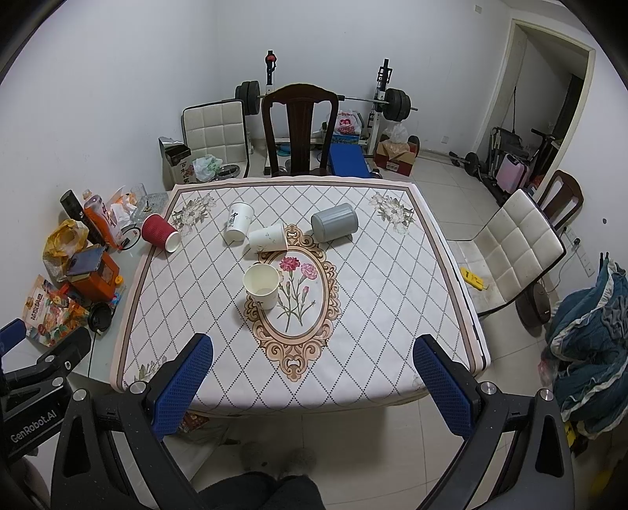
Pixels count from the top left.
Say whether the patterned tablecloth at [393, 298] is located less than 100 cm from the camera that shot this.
yes
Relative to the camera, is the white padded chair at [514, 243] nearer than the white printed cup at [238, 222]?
no
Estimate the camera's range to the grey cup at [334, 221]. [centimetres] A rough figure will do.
approximately 60 cm
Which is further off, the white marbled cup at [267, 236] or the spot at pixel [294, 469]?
the spot at pixel [294, 469]
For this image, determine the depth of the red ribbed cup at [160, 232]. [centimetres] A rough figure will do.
approximately 56 cm
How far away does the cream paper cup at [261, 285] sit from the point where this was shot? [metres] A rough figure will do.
approximately 0.49 m
